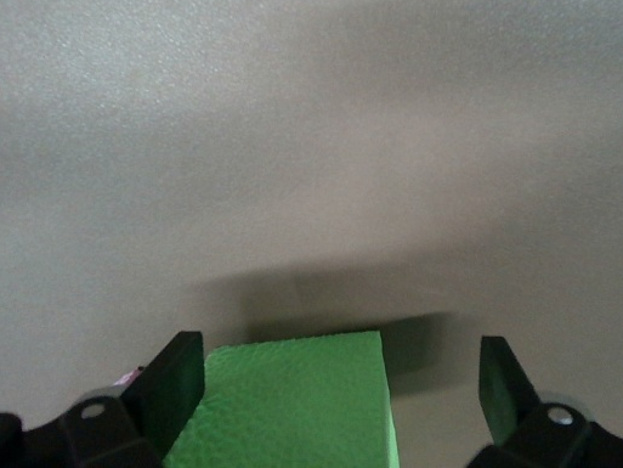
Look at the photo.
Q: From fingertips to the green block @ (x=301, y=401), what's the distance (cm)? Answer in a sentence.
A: The distance from the fingertips to the green block @ (x=301, y=401) is 3cm.
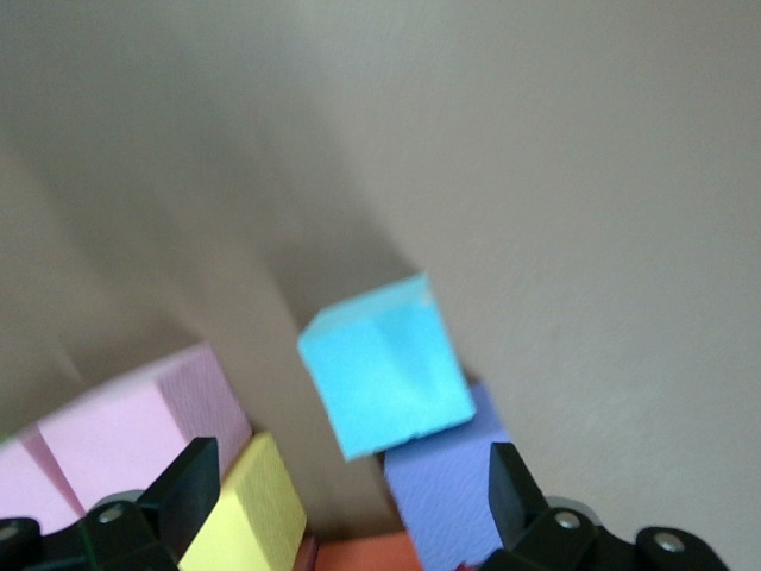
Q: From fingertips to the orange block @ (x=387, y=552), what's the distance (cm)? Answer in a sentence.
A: The distance from the fingertips to the orange block @ (x=387, y=552) is 13cm.
